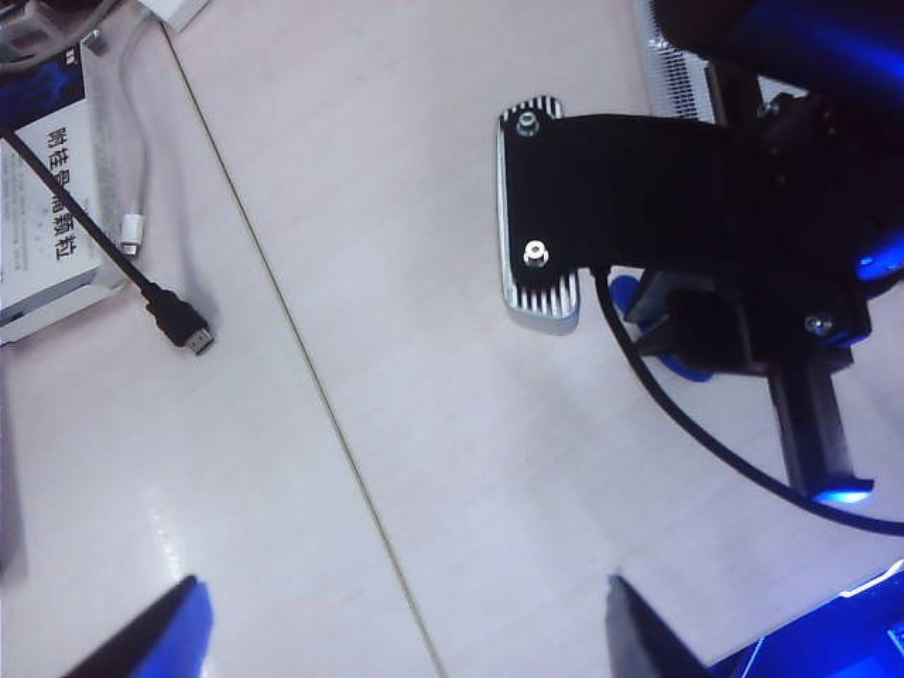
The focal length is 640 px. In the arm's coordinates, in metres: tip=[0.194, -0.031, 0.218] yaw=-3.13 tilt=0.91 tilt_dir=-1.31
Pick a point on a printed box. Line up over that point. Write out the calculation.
Printed box: at (50, 212)
Spot straight below the gripper: (578, 591)
Gap right in the picture: about -0.299 m
Gap up in the picture: about 0.205 m
Picture right, in the arm's axes = (cos(yaw), sin(yaw)) = (cos(-3.13), sin(-3.13)) = (-1.000, -0.012)
Picture up, in the arm's axes = (-sin(yaw), cos(yaw)) = (0.012, -1.000)
Move = gap right * picture right + gap up * picture up = -0.299 * (-1.000, -0.012) + 0.205 * (0.012, -1.000) = (0.301, -0.201) m
New position = tip + move = (0.194, -0.031) + (0.301, -0.201) = (0.495, -0.232) m
Length of the move = sqrt(0.301^2 + (-0.201)^2) = 0.362 m
Already lined up (within 0.02 m)? 0.362 >= 0.02, so no
